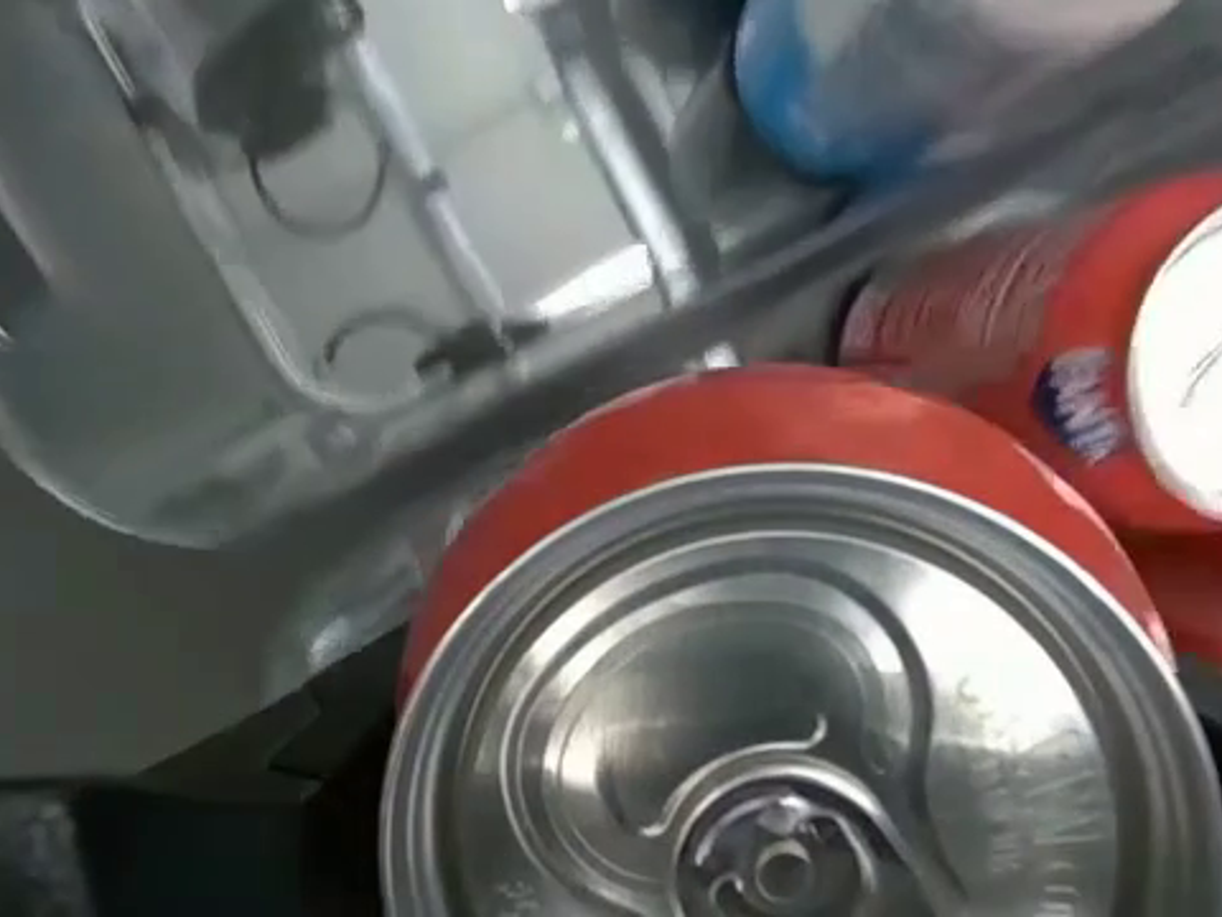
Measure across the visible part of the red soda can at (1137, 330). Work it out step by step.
Real size ≈ 6.0 cm
Edges: (1137, 192), (1137, 528)
Size in pixels = 528 - 192 = 336 px
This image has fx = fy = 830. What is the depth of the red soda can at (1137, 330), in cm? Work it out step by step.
Depth = focal length * real size / size in pixels = 830 * 6.0 / 336 = 14.8 cm
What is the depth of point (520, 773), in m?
0.064
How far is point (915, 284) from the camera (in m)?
0.211
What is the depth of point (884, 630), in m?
0.063
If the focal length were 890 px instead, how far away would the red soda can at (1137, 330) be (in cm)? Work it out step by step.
Depth = focal length * real size / size in pixels = 890 * 6.0 / 336 = 15.9 cm
